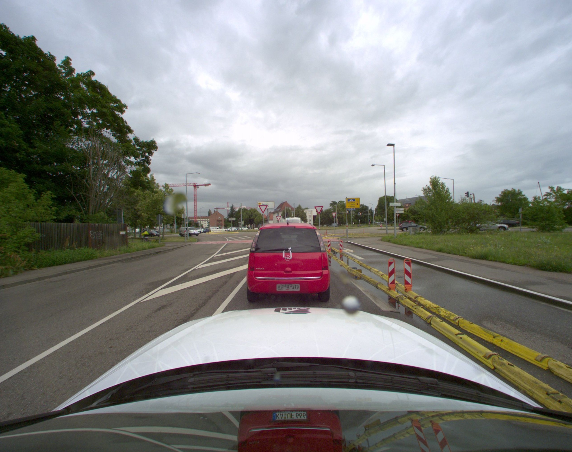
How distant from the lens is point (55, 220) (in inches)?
538

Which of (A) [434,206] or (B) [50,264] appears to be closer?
(B) [50,264]

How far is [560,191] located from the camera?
4186 cm

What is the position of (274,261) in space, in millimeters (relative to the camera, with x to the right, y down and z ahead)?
(-209, 653, 4014)

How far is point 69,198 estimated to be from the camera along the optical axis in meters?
15.6

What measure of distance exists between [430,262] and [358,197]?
632 inches

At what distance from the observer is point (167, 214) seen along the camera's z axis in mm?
34558

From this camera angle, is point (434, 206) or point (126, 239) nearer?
point (126, 239)

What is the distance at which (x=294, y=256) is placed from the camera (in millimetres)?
4011

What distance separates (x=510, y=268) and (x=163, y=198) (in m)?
38.3

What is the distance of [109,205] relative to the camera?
15.3m

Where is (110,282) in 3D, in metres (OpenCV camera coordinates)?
(-5.43, 1.72, 6.84)

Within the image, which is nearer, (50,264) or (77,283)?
(77,283)

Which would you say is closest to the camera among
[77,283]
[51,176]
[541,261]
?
[541,261]

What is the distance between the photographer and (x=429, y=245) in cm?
1191

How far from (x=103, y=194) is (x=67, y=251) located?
6.24 metres

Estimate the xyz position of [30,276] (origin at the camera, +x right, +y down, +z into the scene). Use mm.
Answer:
(-9174, 1781, 7987)

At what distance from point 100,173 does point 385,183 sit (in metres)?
30.4

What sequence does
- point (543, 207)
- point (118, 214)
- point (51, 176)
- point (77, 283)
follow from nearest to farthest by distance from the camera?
point (77, 283) → point (51, 176) → point (118, 214) → point (543, 207)

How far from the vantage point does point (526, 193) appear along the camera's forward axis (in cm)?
6823

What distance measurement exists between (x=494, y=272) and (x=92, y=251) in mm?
18116

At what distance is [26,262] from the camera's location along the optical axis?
26.9 feet

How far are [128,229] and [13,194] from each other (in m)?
7.43
